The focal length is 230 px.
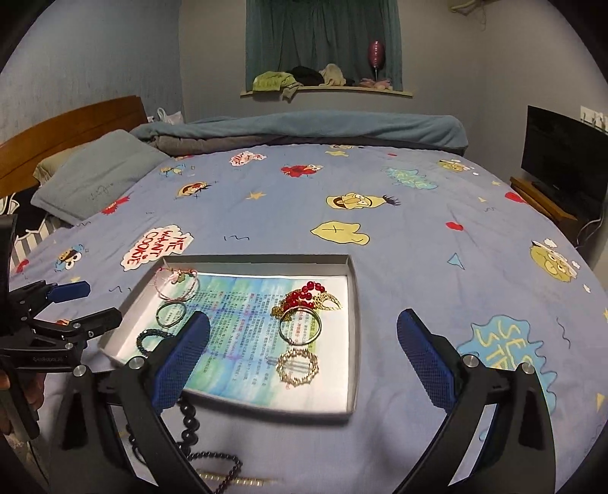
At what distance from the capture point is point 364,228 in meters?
0.40

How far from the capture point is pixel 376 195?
1.687 ft

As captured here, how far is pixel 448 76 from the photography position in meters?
1.43

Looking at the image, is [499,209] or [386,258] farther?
[499,209]

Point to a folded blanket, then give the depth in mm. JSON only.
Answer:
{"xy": [304, 129], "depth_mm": 999}

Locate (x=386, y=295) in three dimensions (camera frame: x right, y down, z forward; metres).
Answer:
(0.104, 0.056, 0.268)

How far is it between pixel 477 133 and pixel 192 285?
8.780ft

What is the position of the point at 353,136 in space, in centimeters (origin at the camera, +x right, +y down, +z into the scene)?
(24.0, -51.2, 96.2)

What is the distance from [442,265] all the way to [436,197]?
267 millimetres

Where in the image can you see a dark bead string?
(190, 422)

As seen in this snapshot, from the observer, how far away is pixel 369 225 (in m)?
0.41

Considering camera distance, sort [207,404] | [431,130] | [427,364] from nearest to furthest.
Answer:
[427,364] → [207,404] → [431,130]

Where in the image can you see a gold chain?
(304, 296)

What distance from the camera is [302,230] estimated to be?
0.41 m

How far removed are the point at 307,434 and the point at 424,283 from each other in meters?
0.23

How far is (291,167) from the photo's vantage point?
28.73 inches

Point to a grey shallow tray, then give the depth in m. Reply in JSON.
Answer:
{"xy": [353, 304], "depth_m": 0.238}

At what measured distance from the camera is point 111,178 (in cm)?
70.1

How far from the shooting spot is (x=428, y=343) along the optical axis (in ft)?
0.26

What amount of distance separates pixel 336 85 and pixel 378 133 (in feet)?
4.39

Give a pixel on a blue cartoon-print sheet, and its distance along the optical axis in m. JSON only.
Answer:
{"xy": [418, 247], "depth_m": 0.341}

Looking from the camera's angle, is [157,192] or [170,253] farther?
[157,192]

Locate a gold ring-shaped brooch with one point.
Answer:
(298, 367)
